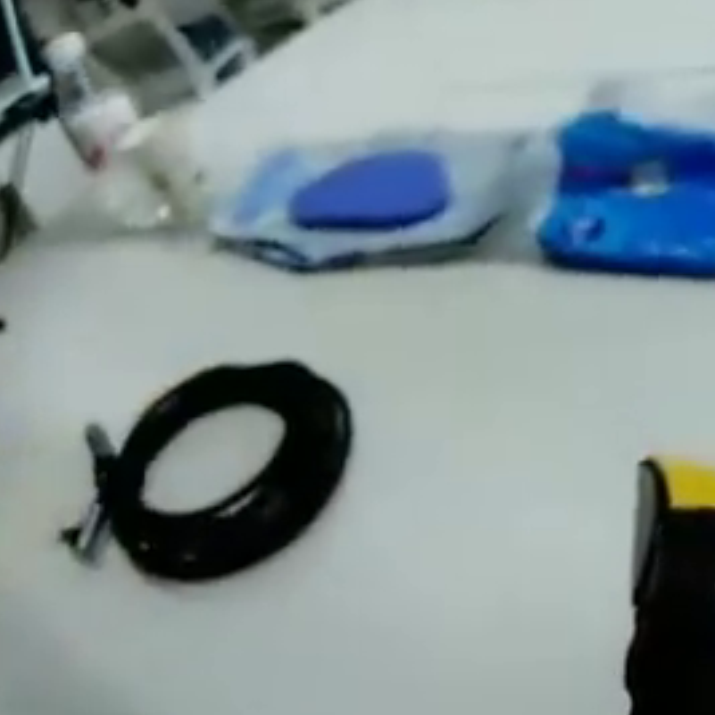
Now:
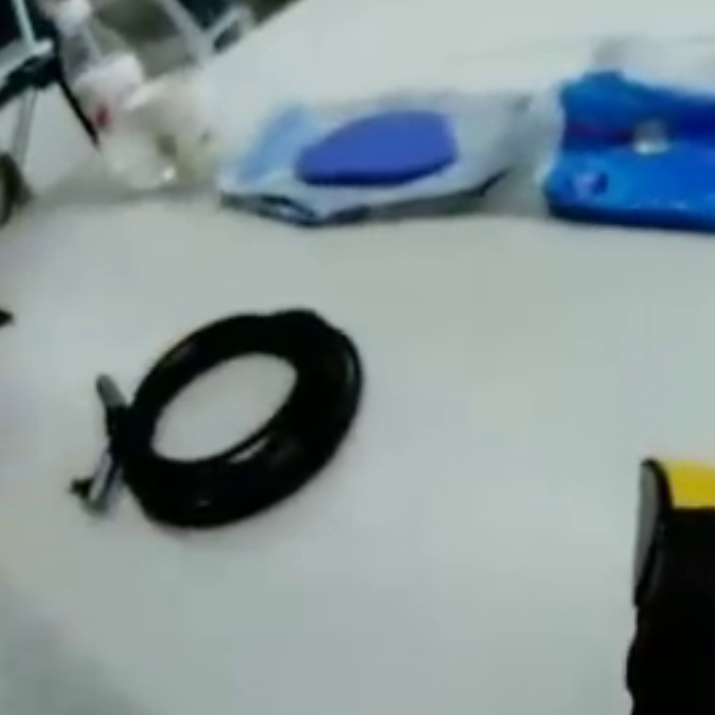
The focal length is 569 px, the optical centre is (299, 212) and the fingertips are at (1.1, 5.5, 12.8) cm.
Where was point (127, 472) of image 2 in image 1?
[115, 523]
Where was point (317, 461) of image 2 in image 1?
[306, 516]
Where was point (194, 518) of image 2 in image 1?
[181, 572]
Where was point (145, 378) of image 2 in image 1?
[133, 429]
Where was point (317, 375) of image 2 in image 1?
[306, 426]
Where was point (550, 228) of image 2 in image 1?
[544, 276]
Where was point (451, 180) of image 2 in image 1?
[445, 226]
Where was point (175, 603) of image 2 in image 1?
[170, 640]
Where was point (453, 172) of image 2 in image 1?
[448, 217]
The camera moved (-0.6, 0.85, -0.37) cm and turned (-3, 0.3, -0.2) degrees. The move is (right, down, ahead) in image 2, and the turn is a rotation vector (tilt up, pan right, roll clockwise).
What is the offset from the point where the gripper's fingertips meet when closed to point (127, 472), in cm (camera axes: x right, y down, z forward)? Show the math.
In image 1: (115, 523)
Lens distortion: too large to triangulate
Depth by eye ~ 20.8 cm
Right of the camera ~ -7.1 cm
Down from the camera ~ 10.7 cm
From the fingertips = (right, down, depth) - fingertips = (-7.1, 10.7, 20.8) - (1.1, 5.5, 12.8) = (-8.2, 5.2, 8.0) cm
Between the fingers? no
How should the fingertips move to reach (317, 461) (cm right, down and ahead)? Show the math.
In image 1: (306, 516)
Lens distortion: too large to triangulate
Depth by eye ~ 18.6 cm
Right of the camera ~ 0.6 cm
Down from the camera ~ 8.7 cm
From the fingertips = (right, down, depth) - fingertips = (0.6, 8.7, 18.6) - (1.1, 5.5, 12.8) = (-0.5, 3.2, 5.8) cm
Between the fingers? no
